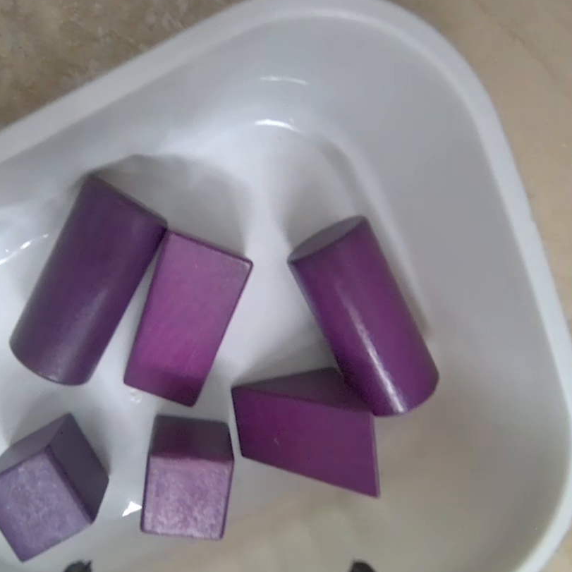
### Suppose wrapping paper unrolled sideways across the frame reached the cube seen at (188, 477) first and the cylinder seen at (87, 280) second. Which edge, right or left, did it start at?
Right.

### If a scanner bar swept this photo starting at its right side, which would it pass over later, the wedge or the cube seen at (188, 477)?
The cube.

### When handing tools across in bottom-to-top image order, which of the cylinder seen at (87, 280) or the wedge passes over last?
The cylinder.

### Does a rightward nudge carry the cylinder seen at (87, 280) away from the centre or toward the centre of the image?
Toward the centre.

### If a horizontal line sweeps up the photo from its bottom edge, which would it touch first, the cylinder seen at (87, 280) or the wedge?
The wedge.

